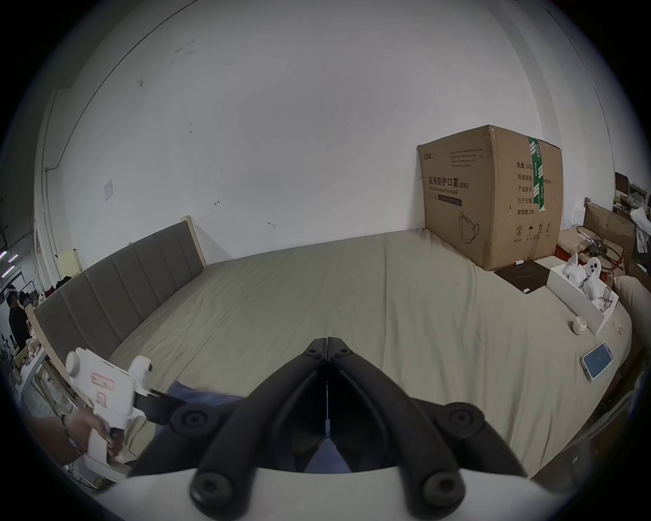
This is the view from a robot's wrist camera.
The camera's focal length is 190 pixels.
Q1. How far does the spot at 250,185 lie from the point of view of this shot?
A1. Approximately 1.038 m

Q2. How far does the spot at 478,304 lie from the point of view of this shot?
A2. Approximately 0.408 m

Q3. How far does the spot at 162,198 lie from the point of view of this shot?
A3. Approximately 1.065 m

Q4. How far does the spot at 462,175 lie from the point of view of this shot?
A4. Approximately 0.583 m

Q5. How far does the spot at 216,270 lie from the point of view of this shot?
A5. Approximately 1.082 m

